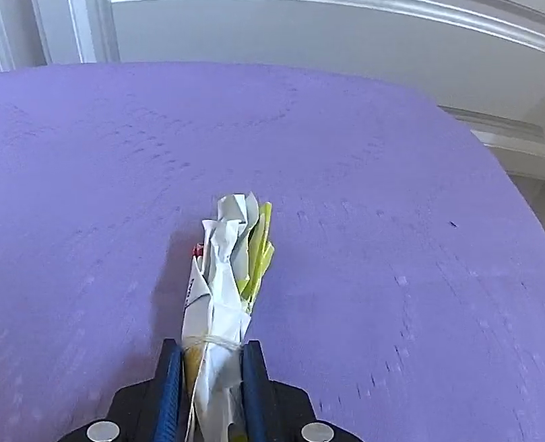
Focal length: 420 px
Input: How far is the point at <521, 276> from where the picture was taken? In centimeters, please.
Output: 16.2 centimeters.
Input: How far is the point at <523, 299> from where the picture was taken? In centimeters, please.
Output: 15.2 centimeters.
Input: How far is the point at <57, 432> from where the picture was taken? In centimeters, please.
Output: 10.1 centimeters.
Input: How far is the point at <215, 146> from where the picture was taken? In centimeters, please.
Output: 20.2 centimeters.
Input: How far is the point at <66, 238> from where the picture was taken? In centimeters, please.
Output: 15.5 centimeters.
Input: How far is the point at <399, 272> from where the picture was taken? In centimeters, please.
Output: 15.7 centimeters.
